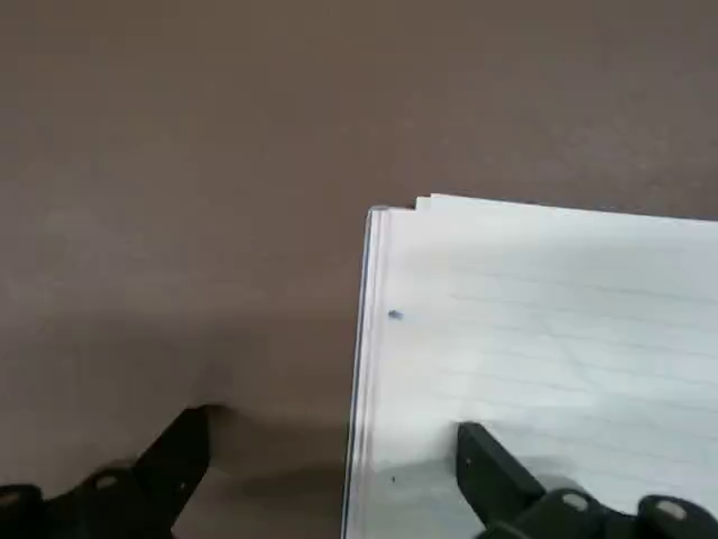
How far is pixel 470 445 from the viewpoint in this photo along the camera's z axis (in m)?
0.12

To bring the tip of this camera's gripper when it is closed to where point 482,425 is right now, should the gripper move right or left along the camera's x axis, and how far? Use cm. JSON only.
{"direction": "right", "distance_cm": 4.7}

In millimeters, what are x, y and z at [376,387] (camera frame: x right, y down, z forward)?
(5, 36, 141)

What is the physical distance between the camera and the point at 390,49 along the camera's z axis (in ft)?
0.48

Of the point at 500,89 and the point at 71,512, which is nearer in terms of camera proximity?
the point at 71,512

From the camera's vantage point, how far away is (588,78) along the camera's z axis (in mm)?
140

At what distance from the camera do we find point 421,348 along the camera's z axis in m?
0.14

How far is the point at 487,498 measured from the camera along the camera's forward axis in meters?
0.11

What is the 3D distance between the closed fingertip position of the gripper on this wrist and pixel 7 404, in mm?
120

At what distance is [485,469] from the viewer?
0.11 metres

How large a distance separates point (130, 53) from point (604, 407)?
19.8 cm

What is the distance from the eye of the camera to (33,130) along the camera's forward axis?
155 millimetres

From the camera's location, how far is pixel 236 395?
15.0 cm

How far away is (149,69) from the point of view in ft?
0.50

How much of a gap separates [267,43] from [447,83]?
0.06 metres

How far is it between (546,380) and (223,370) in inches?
4.19

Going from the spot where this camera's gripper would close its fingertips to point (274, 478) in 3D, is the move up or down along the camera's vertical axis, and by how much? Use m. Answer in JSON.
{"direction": "down", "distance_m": 0.019}

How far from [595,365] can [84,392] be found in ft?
0.57

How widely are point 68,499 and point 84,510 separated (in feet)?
0.05

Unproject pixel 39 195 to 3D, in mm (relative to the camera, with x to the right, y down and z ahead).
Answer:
(-116, -29, 155)

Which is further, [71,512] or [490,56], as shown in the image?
[490,56]

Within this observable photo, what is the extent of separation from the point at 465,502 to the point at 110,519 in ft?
0.34

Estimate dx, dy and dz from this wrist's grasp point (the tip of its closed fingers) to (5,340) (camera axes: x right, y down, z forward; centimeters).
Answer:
(-12.1, -2.7, 0.1)

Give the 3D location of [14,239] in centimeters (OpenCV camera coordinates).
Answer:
(-12.6, -1.3, 15.6)
